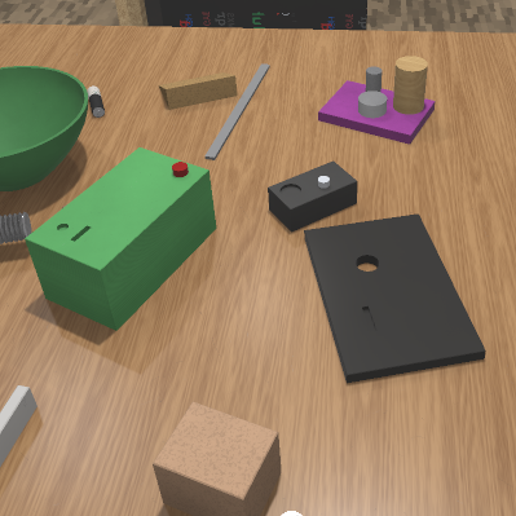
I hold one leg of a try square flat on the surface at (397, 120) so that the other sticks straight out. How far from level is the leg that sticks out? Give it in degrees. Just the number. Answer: 90
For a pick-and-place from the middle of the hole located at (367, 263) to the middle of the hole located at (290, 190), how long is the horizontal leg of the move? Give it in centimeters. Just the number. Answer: 11
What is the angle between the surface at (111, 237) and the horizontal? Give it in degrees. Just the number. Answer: 0
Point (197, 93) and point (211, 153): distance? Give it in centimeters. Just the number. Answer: 11
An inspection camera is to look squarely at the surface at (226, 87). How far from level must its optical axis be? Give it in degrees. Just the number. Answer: 0
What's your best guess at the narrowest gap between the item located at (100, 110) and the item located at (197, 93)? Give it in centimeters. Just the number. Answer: 7
